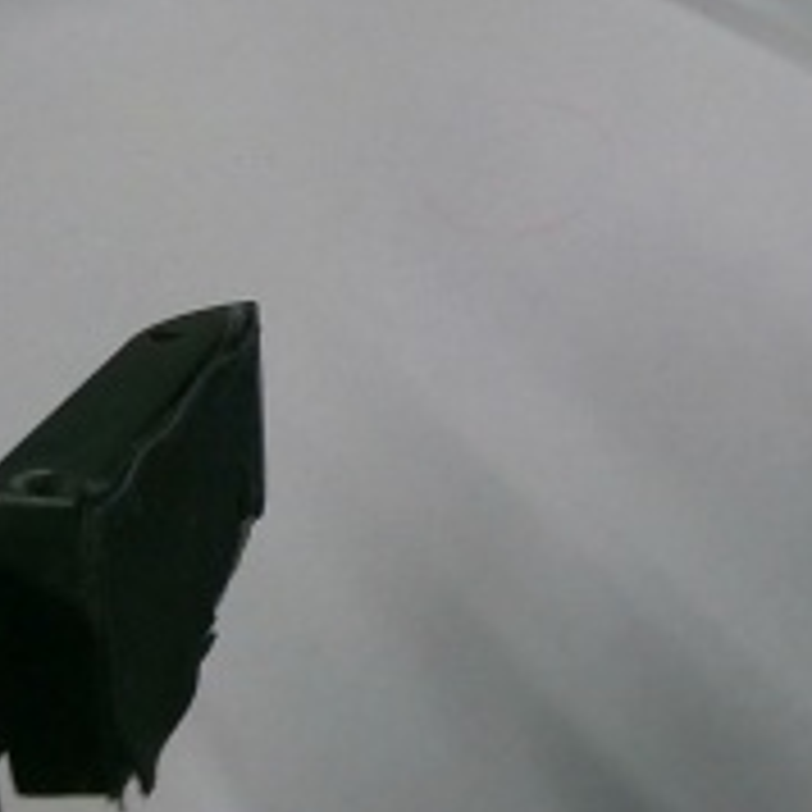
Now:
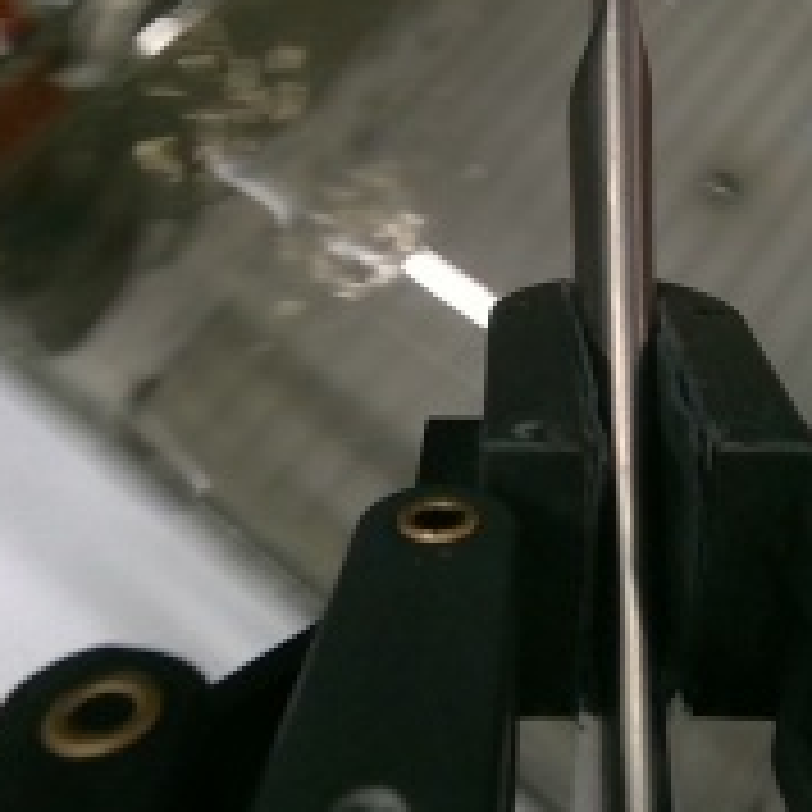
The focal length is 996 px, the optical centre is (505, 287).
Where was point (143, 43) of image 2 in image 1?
out of view
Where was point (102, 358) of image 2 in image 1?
out of view
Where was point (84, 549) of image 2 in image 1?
out of view
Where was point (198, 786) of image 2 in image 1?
on the gripper
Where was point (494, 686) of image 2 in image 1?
on the gripper
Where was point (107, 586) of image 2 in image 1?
out of view
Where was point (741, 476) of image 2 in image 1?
on the gripper
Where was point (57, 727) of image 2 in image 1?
on the gripper
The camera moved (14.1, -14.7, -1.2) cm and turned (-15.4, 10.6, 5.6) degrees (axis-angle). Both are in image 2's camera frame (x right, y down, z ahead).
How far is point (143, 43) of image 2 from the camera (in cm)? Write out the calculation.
Match in image 1: out of view, so can't triangulate
Estimated depth ≈ 18.2 cm
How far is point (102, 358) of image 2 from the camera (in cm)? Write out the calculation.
Match in image 1: out of view, so can't triangulate
Estimated depth ≈ 21.7 cm
